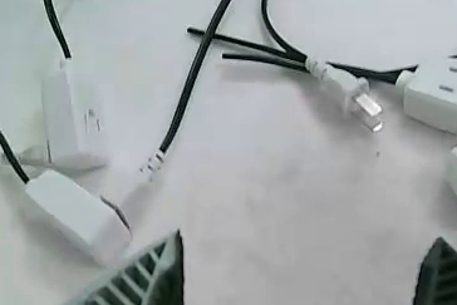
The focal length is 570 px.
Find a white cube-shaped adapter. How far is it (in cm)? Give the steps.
Location: (70, 103)
Edge pixels: (66, 59), (80, 170)
Apparent size = sqrt((80 - 66)**2 + (170 - 59)**2) = 112 px
True size ~ 5.9 cm
Distance = focal length * true size / apparent size = 570 * 5.9 / 112 = 30.0 cm
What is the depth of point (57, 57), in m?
0.36
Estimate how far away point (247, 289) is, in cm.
25.0
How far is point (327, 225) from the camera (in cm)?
25.7
